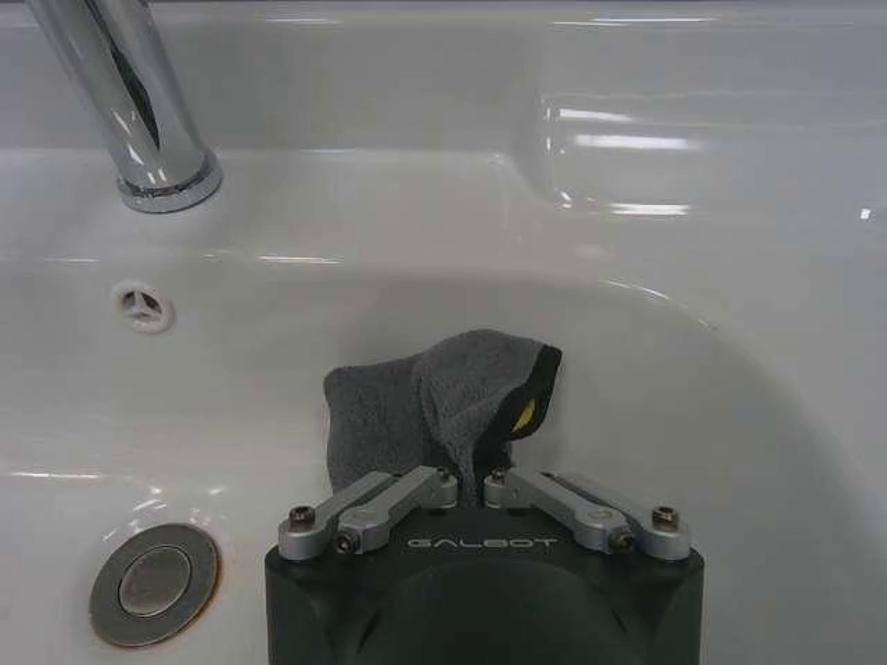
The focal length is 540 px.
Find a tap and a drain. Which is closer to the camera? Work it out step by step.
Tap: at (126, 104), depth ≈ 23.3 cm
Drain: at (154, 583), depth ≈ 26.1 cm
Compare the depths: 23.3 < 26.1
Answer: tap
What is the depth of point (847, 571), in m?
0.163
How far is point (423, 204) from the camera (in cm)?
26.6
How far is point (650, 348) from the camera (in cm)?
21.5
